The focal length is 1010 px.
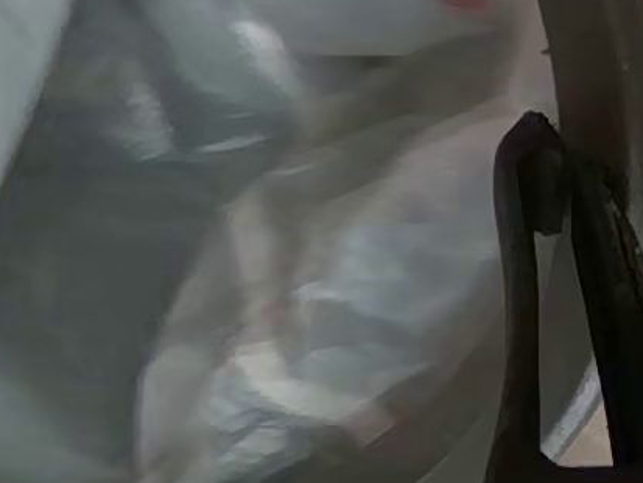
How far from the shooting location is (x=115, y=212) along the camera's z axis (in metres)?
0.232

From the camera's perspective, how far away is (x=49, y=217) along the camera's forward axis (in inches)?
9.19

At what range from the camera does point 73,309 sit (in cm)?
23.0

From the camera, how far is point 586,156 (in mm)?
121

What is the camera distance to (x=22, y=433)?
22.9 centimetres

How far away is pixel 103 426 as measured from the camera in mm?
225

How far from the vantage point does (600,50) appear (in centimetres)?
11.4

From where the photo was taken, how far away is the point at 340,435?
188 mm

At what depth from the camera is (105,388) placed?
226 mm
